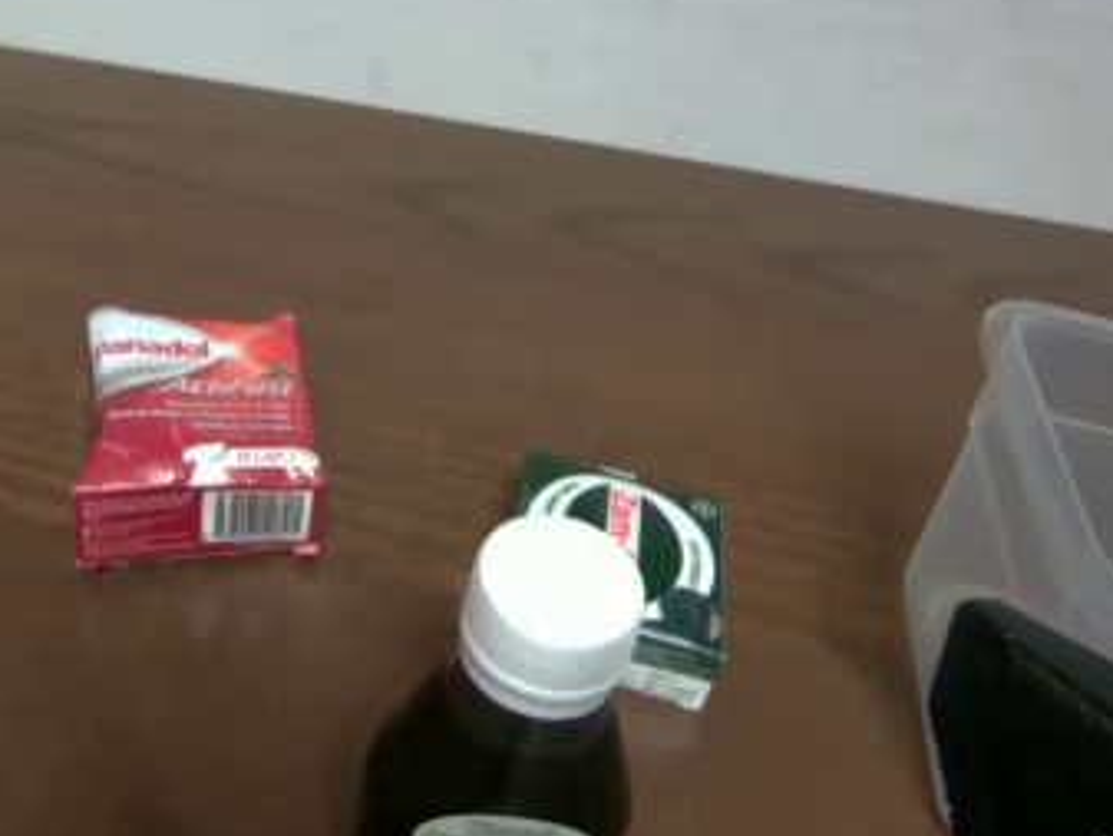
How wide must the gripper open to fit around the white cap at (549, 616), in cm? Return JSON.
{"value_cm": 2.8}
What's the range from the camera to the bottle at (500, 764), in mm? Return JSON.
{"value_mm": 185}
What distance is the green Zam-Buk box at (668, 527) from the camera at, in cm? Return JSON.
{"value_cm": 31.6}
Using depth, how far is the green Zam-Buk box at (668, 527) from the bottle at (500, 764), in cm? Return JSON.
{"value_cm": 14.5}
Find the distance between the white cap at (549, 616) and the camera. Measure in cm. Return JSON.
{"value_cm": 17.4}
